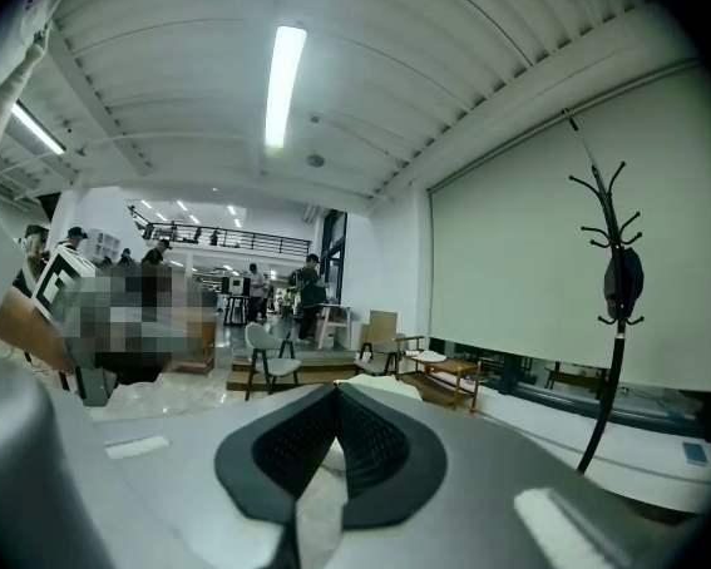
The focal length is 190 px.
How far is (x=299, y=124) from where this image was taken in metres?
1.596

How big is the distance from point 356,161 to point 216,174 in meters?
1.993

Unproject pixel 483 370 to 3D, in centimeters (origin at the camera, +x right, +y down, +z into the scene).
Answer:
(131.2, 86.2, 166.6)

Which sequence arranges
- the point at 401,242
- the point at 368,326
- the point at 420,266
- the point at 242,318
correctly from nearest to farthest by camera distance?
the point at 420,266
the point at 401,242
the point at 368,326
the point at 242,318

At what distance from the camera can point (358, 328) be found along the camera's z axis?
3.027 metres

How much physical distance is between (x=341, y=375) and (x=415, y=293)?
53.81 inches

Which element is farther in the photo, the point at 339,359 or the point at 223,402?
the point at 339,359

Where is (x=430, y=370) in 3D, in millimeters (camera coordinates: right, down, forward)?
(772, 864, 1783)

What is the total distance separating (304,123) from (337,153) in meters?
0.571

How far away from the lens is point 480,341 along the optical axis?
1.497 m

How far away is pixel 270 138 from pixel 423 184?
5.931 ft

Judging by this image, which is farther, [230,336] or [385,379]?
[230,336]

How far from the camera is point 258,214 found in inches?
175.90

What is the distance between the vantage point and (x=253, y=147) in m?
1.649

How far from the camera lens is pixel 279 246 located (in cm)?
466.3

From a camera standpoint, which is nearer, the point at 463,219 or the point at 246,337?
the point at 246,337

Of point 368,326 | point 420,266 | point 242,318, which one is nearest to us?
point 420,266

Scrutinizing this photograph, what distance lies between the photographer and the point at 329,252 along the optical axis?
16.786 ft

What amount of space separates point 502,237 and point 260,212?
16.627 feet

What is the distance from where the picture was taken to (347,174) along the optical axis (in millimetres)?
2477

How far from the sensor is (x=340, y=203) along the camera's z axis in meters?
2.848

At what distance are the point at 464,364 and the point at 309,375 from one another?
1.744m

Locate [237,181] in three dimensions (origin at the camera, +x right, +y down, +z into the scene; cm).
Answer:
(-164.2, -148.1, 221.4)
